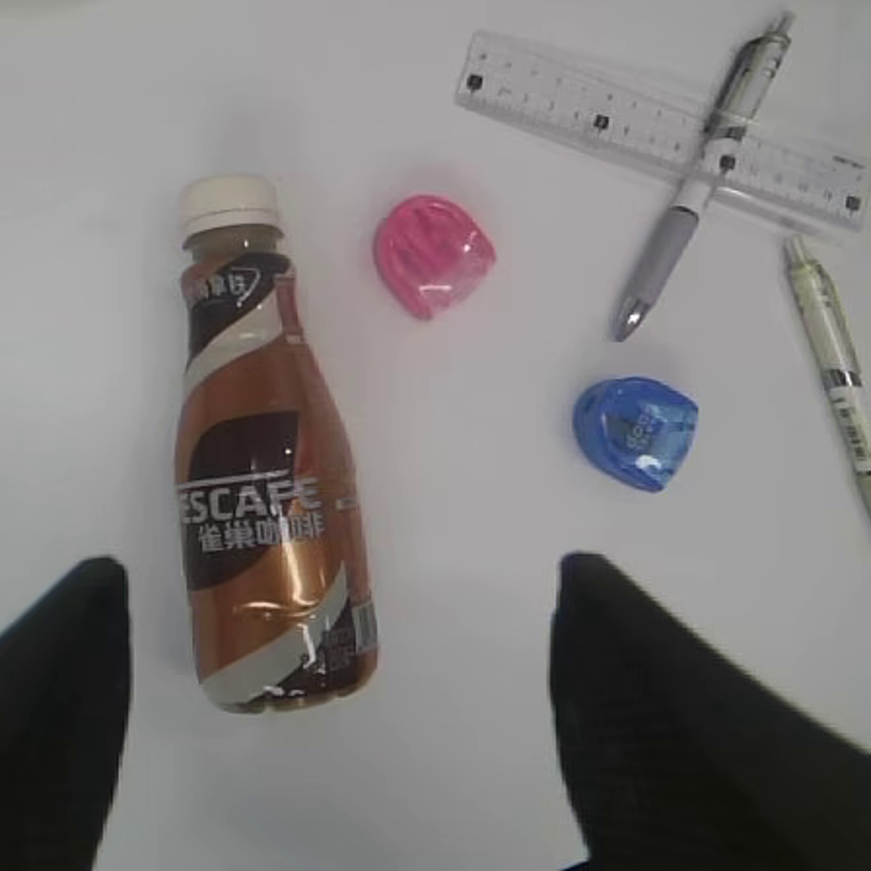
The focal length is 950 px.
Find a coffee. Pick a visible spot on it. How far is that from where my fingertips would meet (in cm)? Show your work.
Where the fingertips would meet: pixel (343, 625), depth ≈ 12.0 cm
Coffee: pixel (269, 523), depth ≈ 27.9 cm
Forward = object depth - fingertip depth = 27.9 - 12.0 = 15.9 cm
Right of the fingertips ≈ -1.9 cm
Down from the fingertips ≈ 1.2 cm
Total distance = √(forward² + right² + down²) = √(15.9² + (-1.9)² + 1.2²) = 16.1 cm
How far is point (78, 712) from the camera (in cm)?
9.8
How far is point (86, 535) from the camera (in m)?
0.33
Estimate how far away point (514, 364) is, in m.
0.36
